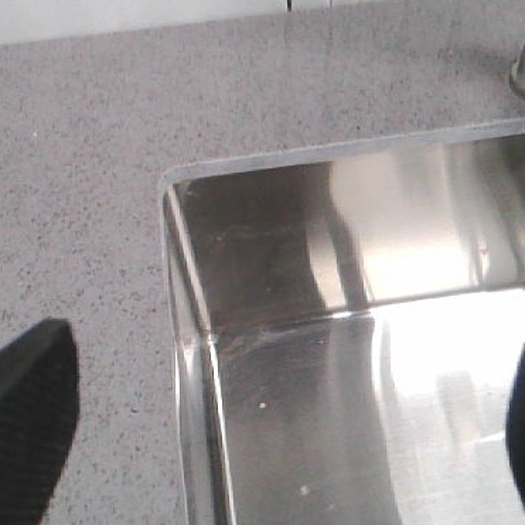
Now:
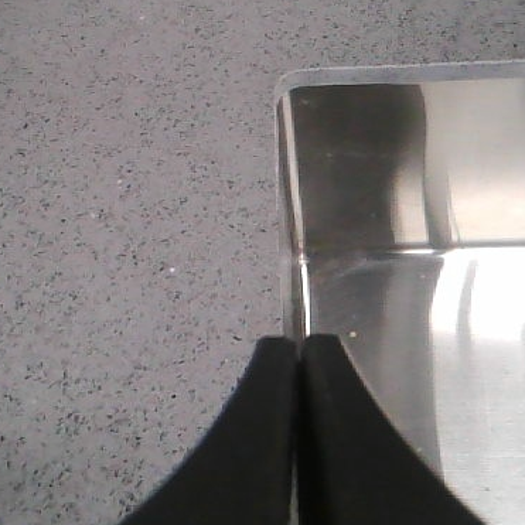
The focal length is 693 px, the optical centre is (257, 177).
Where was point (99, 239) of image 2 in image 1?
[3, 338]
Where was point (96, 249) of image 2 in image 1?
[1, 347]
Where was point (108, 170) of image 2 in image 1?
[9, 274]
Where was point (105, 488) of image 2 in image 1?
out of view
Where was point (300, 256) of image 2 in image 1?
[208, 338]
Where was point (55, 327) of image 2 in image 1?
out of view
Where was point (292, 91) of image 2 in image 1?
[175, 185]
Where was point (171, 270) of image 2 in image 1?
hidden
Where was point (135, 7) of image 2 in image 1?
[28, 126]
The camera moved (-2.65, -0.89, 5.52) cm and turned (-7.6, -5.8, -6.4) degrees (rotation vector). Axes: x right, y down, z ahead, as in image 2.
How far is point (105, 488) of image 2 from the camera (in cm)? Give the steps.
In image 1: out of view, so can't triangulate
Depth by eye ≈ 28.3 cm
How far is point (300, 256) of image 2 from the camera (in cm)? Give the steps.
In image 1: (208, 338)
Lens distortion: small
Without the rotation = (208, 338) rotated by (7.6, 5.8, 6.4) degrees = (266, 241)
Shift in x = 266 - 300 = -34 px
Pixels from centre = 266 - 257 = 9 px
Depth = (focal length · move right - pixels from centre · move ahead) / shift = (693 · (-2.65) - 9 · 5.52) / (-34) = (-1836.45 - 49.68) / (-34) = -1886.13 / (-34) = 55.5 cm
